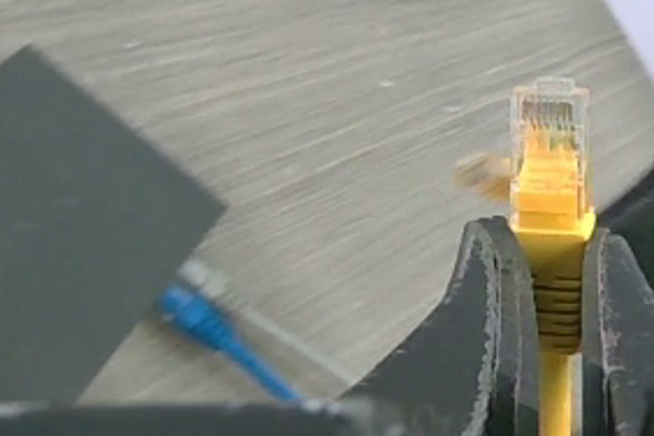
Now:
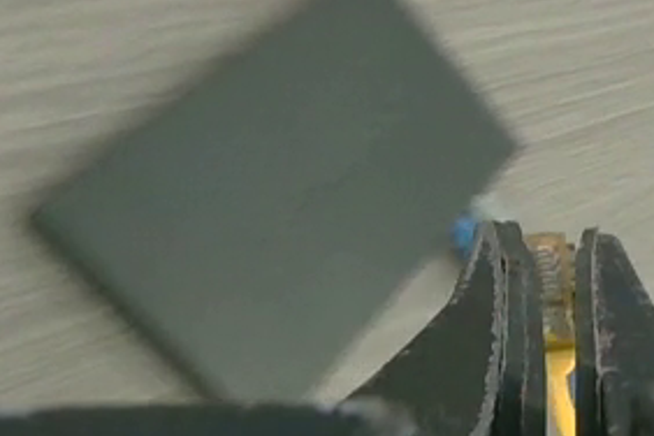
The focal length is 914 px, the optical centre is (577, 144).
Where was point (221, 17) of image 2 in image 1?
out of view
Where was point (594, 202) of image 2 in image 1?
[326, 250]
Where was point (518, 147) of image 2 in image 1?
[231, 208]
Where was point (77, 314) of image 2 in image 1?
out of view
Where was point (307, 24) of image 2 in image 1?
out of view
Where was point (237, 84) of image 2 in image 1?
out of view
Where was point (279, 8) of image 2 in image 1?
out of view
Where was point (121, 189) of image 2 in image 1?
out of view
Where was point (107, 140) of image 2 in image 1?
out of view
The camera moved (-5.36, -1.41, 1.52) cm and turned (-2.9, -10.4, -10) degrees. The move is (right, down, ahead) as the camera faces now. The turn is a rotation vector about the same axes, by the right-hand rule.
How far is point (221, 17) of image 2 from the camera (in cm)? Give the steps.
Same point in image 1: out of view, so can't triangulate
Estimated depth ≈ 34.0 cm
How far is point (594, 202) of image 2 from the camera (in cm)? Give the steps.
Same point in image 1: (326, 250)
Lens distortion: small
Corrected for the turn = (326, 250) rotated by (2.9, 10.4, 10) degrees = (488, 171)
Disparity in x = 488 - 594 = -106 px
Pixels from centre = 488 - 577 = -89 px
Depth = (focal length · move right - pixels from centre · move ahead) / disparity = (914 · (-5.36) - (-89) · 1.52) / (-106) = (-4899.04 - (-135.28)) / (-106) = -4763.76 / (-106) = 44.9 cm
